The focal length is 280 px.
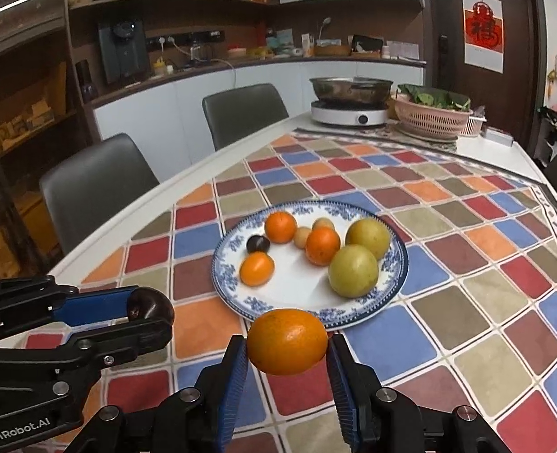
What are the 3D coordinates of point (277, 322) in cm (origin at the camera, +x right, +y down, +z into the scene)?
(-0.1, 4.0, 11.0)

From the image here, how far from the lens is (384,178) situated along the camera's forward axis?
1.557ft

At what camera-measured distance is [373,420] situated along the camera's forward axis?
0.063m

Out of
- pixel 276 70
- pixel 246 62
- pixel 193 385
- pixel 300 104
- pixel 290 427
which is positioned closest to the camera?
pixel 290 427

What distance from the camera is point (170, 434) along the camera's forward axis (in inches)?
2.12

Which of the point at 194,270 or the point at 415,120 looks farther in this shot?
the point at 415,120

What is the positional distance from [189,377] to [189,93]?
1.230 meters

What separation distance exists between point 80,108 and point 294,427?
1189 millimetres

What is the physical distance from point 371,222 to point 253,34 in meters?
2.309

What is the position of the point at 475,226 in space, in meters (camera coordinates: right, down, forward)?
(0.289, -0.011, 0.338)

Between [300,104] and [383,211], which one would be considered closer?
[383,211]

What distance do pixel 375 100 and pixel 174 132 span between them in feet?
2.724

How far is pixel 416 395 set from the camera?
0.545 feet

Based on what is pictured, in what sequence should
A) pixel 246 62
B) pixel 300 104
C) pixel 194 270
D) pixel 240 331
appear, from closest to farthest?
1. pixel 240 331
2. pixel 194 270
3. pixel 246 62
4. pixel 300 104

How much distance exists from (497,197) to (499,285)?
0.854 feet

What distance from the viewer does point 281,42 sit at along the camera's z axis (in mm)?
2026

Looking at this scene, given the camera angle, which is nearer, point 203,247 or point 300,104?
point 203,247

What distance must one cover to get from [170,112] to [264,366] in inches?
47.60

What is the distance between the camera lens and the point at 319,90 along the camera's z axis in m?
0.800

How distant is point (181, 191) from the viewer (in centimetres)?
51.9

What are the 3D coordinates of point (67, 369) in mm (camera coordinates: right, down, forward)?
(-81, 50, 72)

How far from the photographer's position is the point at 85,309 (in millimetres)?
124

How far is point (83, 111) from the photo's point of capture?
2.651ft
